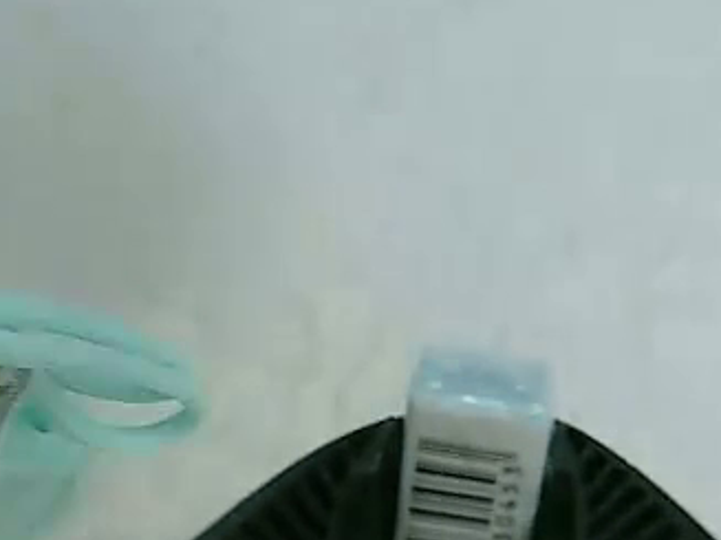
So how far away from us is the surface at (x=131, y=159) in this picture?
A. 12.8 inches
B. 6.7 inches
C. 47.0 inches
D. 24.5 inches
A
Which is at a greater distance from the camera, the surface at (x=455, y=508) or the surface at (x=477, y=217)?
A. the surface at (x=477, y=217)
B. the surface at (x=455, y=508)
A
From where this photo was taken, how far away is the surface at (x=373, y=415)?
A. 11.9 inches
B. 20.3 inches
A
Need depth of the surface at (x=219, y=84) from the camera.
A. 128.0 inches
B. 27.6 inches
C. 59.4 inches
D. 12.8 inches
D
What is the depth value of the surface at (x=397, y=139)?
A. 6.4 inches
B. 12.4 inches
B
